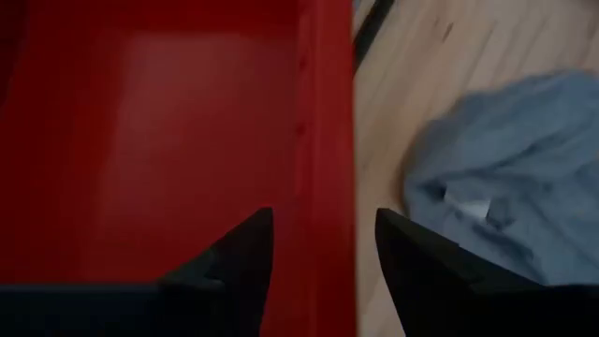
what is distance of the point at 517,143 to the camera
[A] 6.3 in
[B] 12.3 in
B

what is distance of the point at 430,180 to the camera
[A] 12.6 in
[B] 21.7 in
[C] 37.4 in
A

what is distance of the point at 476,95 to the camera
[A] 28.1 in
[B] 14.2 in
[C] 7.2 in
B

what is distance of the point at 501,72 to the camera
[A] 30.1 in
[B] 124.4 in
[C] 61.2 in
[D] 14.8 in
D

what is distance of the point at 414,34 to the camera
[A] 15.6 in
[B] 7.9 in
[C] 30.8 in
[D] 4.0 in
A

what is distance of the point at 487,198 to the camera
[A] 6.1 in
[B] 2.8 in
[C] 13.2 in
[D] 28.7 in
C

